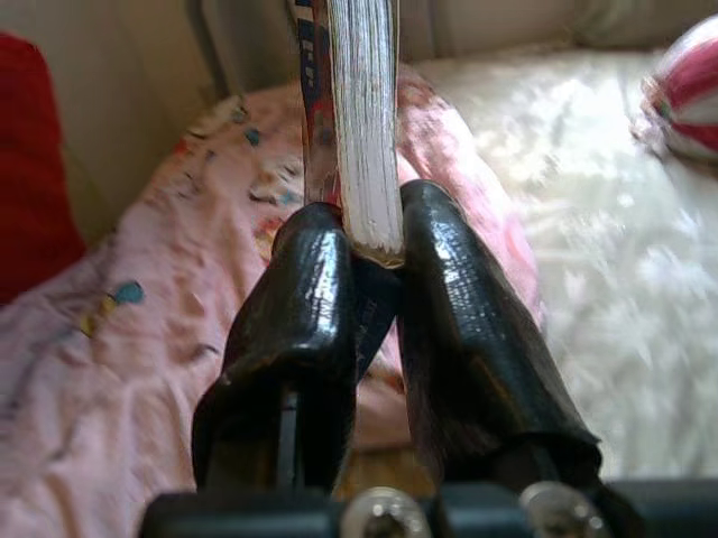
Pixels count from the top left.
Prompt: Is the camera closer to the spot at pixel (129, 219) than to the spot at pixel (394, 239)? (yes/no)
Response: No

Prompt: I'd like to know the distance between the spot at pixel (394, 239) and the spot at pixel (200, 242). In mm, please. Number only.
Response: 708

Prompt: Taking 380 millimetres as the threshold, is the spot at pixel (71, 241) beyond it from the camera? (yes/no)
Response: Yes

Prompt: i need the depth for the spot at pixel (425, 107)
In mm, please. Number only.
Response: 898

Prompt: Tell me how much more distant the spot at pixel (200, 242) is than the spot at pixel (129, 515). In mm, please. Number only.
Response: 365

